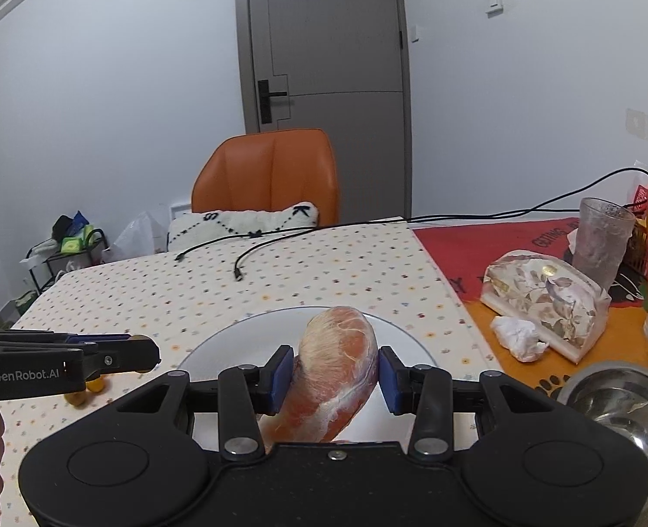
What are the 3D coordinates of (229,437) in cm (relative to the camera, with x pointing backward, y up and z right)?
(-5.8, -3.6, -2.0)

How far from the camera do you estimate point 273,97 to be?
4.968ft

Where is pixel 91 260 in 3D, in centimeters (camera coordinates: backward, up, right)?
(-154.9, 3.3, -137.1)

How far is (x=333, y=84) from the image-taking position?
1516 mm

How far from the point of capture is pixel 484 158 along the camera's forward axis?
3.336 feet

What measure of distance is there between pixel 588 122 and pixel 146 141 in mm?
1918

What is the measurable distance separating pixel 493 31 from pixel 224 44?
1.283m

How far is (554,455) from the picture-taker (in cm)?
4.3

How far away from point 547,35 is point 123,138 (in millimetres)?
1960

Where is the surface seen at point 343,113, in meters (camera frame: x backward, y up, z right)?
(-1.592, 0.796, 0.095)

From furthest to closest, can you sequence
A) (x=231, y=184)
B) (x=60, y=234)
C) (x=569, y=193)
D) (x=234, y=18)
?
(x=60, y=234) → (x=234, y=18) → (x=231, y=184) → (x=569, y=193)

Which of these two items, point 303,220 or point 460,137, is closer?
point 303,220

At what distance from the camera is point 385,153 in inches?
67.46

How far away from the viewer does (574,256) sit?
0.314m

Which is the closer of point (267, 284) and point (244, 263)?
point (267, 284)

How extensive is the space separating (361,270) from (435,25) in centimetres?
133.6

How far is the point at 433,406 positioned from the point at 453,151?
4.507 ft

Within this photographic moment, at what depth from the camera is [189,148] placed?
1.581 m

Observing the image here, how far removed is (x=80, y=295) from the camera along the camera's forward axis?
44.5cm

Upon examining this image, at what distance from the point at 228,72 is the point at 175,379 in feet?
5.766

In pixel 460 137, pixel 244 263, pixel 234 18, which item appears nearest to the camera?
pixel 244 263

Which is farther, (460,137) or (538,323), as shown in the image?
(460,137)

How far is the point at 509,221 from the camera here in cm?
56.8
